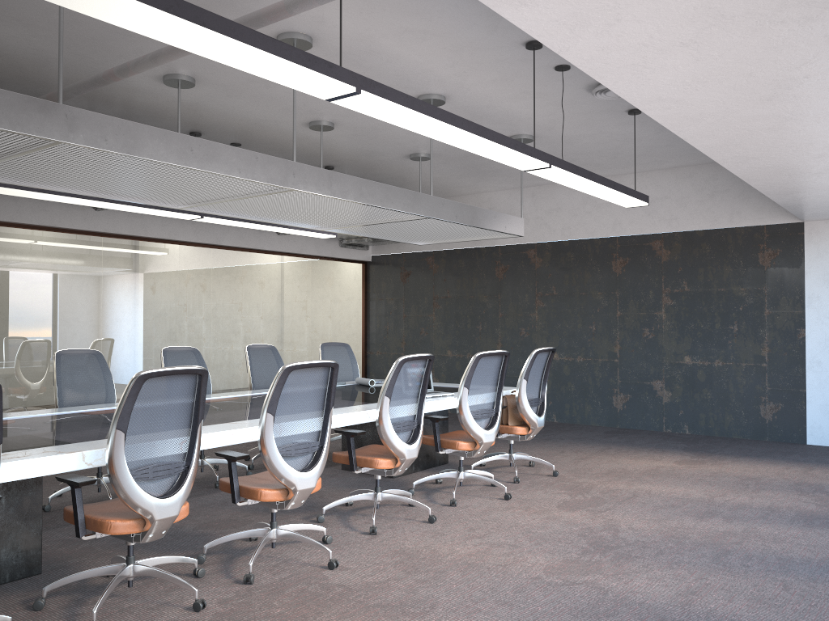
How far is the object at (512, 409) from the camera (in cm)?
651.7
